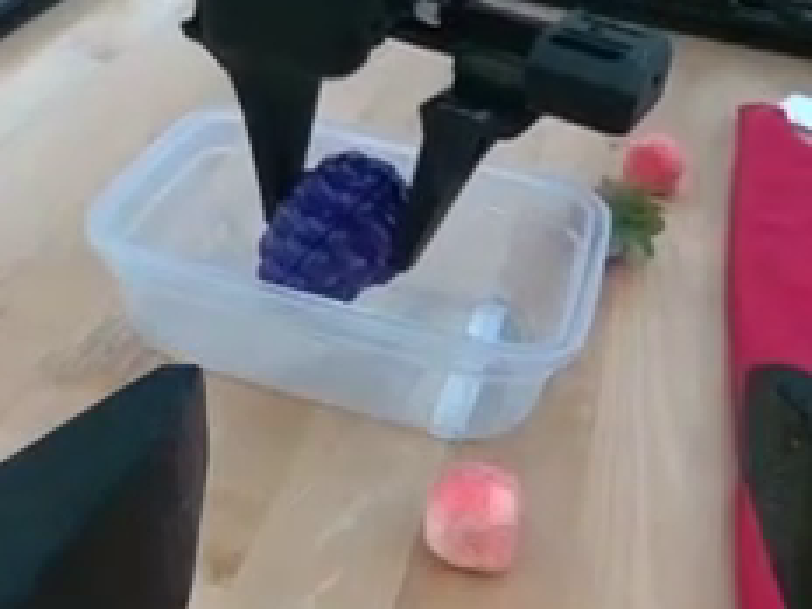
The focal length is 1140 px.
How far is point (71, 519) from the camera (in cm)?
7.3
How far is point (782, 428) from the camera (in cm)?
9.7
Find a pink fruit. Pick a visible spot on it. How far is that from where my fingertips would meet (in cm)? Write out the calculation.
Where the fingertips would meet: pixel (485, 426), depth ≈ 11.0 cm
Pink fruit: pixel (470, 516), depth ≈ 32.5 cm
Forward = object depth - fingertip depth = 32.5 - 11.0 = 21.5 cm
Right of the fingertips ≈ 1.6 cm
Down from the fingertips ≈ 6.3 cm
Straight-line distance = √(forward² + right² + down²) = √(21.5² + 1.6² + 6.3²) = 22.5 cm
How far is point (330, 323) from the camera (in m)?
0.358
